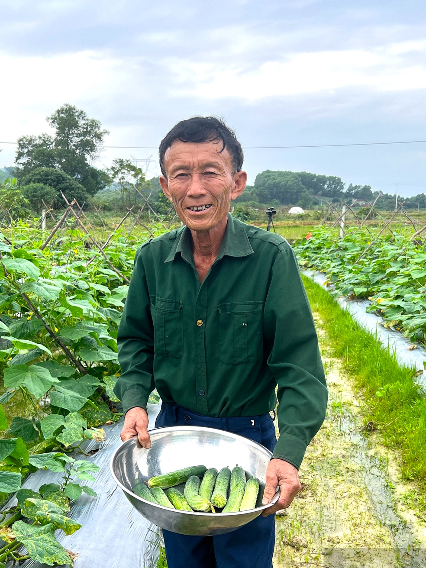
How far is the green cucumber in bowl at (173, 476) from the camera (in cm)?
191.2
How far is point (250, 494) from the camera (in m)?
1.741
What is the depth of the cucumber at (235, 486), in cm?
177.2
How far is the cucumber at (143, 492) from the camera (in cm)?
180.5
